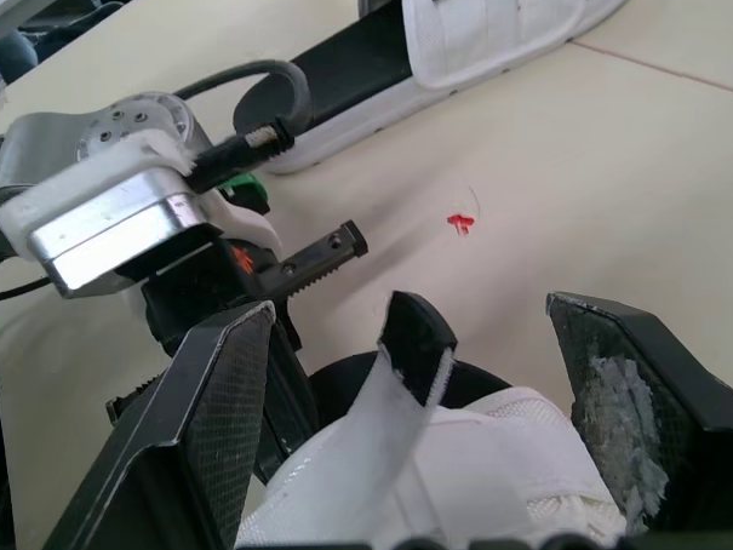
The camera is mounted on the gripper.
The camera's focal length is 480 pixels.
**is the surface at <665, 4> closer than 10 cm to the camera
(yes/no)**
no

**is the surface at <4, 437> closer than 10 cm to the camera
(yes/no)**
no

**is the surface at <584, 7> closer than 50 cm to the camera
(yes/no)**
yes

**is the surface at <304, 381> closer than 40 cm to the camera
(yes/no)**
yes

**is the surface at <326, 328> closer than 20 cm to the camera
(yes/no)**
no

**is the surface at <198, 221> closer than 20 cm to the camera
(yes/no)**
yes

